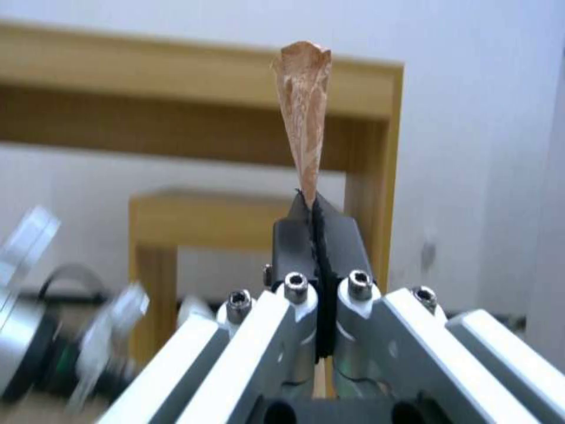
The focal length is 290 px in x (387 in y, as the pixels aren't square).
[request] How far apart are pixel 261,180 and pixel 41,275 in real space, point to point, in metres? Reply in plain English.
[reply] From pixel 261,180 to pixel 41,275 it is 1.08 meters.
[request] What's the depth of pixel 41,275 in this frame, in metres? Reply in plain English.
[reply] The camera is separated from pixel 41,275 by 1.33 meters.
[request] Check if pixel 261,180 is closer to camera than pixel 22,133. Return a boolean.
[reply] False
